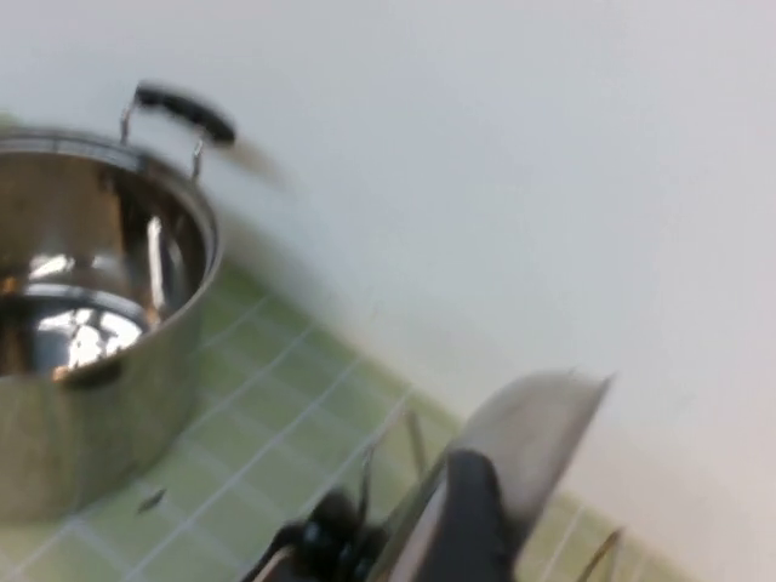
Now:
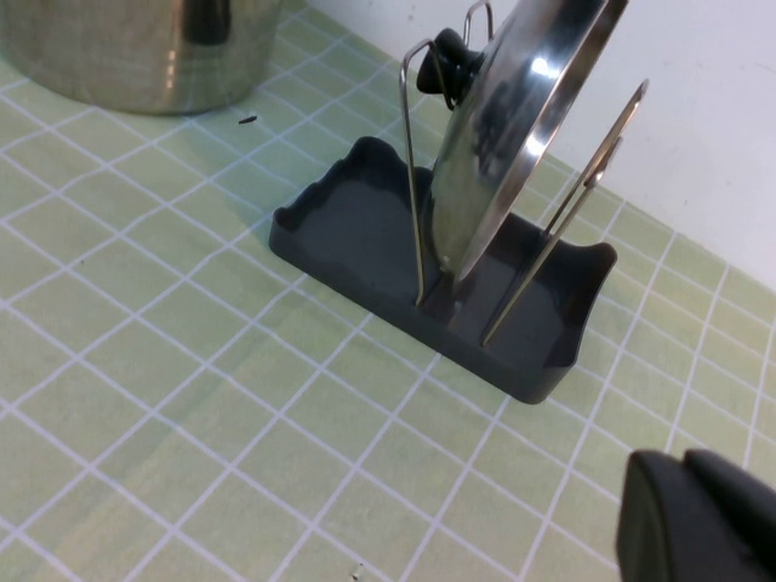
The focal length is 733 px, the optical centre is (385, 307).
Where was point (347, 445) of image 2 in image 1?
out of view
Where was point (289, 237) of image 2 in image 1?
out of view
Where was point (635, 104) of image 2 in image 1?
[616, 564]
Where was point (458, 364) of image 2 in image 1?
out of view
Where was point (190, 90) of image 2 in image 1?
[71, 487]
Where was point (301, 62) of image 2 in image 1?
[241, 386]
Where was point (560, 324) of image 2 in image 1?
out of view
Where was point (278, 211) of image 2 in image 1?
out of view
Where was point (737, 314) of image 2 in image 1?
out of view
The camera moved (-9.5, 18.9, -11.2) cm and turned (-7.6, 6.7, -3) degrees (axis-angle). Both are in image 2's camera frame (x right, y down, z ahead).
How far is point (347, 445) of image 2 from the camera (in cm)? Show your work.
Same point in image 1: out of view, so can't triangulate
Estimated depth ≈ 38.8 cm
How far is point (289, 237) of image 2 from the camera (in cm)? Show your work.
Same point in image 1: out of view, so can't triangulate
Estimated depth ≈ 45.3 cm
